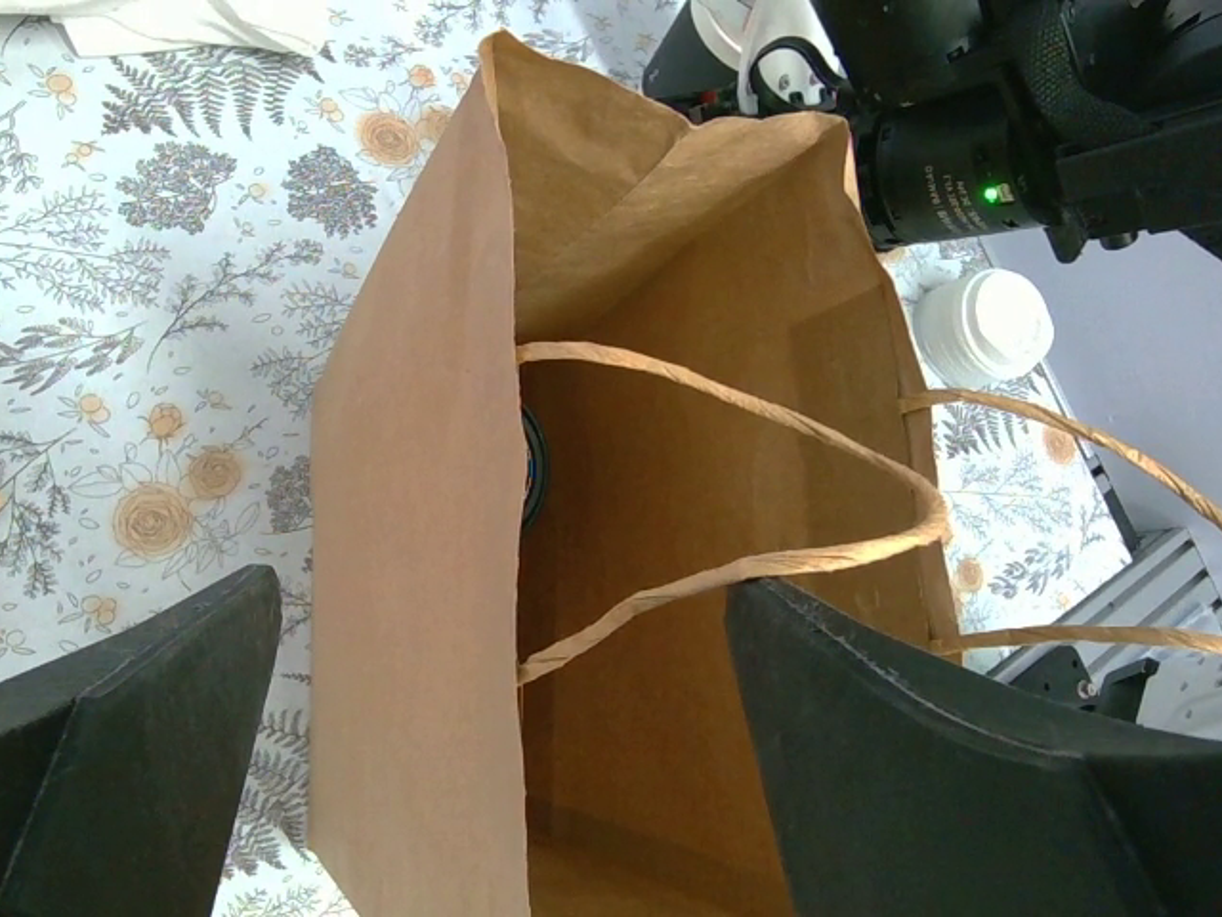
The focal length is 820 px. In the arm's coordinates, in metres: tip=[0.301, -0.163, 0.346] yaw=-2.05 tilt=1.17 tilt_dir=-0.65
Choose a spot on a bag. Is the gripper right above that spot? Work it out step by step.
Bag: at (611, 228)
Where the gripper would land: (287, 650)
Gap right in the picture ≈ 0.073 m
Gap up in the picture ≈ 0.137 m
Picture right, in the arm's axes = (cos(yaw), sin(yaw)) = (cos(-2.05), sin(-2.05)) = (-0.461, -0.887)
Picture up, in the arm's axes = (-sin(yaw), cos(yaw)) = (0.887, -0.461)
Move = gap right × picture right + gap up × picture up = 0.073 × (-0.461, -0.887) + 0.137 × (0.887, -0.461) = (0.088, -0.128) m
Target = tip + move = (0.301, -0.163) + (0.088, -0.128) = (0.389, -0.291) m
Length of the move = √(0.088² + (-0.128)²) = 0.155 m
Lined up (within 0.02 m)? 0.155 ≥ 0.02, so no
